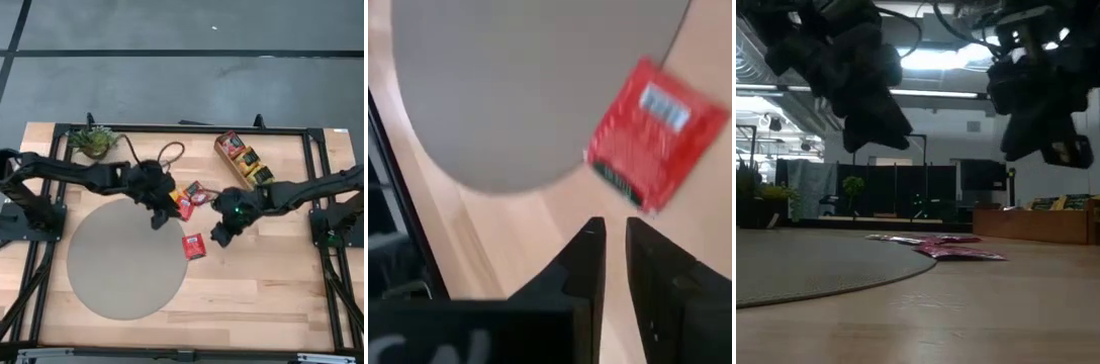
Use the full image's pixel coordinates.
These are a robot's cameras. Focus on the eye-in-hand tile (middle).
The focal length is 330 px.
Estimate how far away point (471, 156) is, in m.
0.311
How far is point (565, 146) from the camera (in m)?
0.239
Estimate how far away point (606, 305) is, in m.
0.221
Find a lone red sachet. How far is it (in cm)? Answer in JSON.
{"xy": [658, 133], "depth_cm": 19.2}
